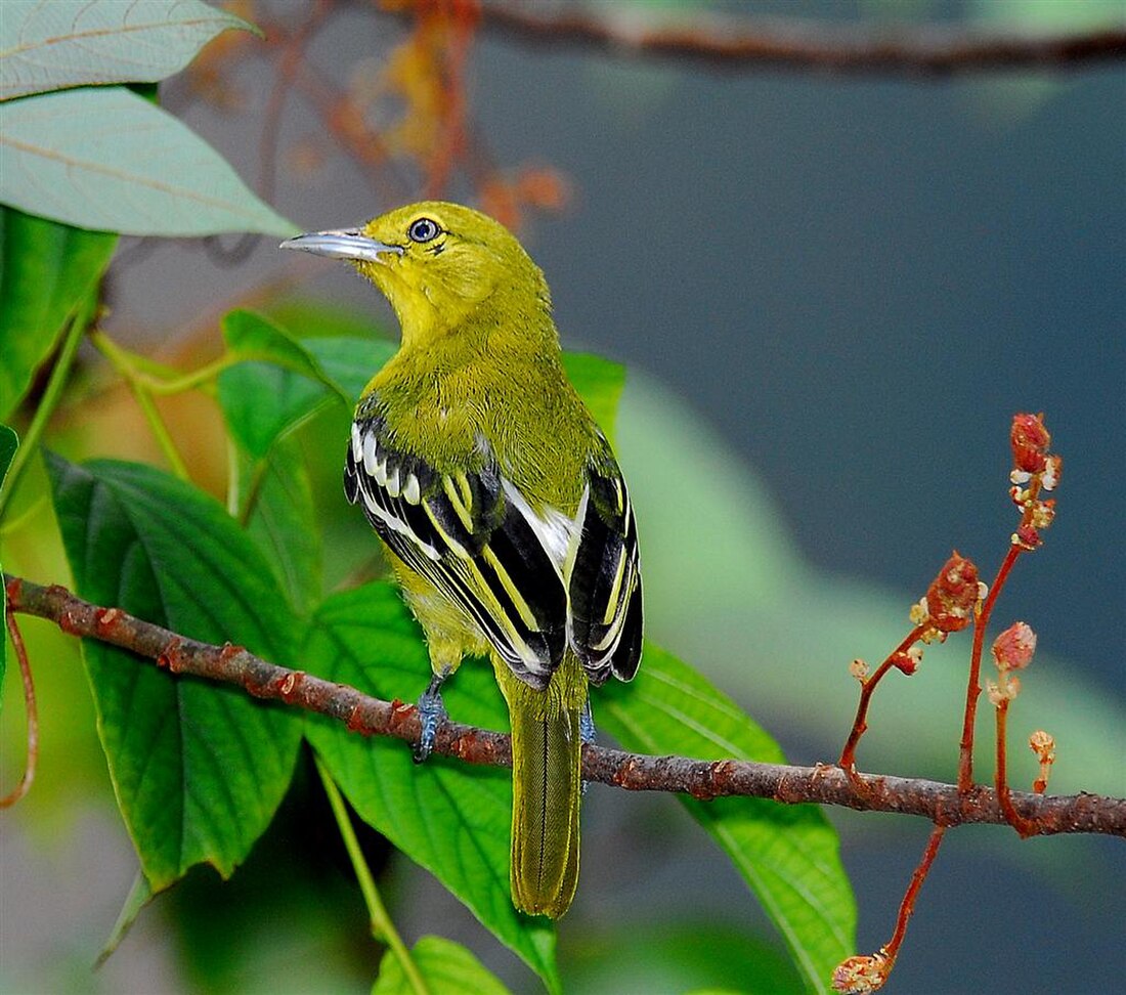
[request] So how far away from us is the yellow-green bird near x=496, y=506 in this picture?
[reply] 14.0 inches
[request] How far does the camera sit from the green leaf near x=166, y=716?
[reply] 13.5 inches
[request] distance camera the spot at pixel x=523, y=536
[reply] 13.8 inches
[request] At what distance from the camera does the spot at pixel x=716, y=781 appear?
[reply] 11.4 inches
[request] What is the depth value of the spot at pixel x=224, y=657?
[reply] 12.7 inches
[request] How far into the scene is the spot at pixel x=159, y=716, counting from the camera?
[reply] 13.4 inches
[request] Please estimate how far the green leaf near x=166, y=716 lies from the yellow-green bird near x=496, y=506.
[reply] 2.4 inches
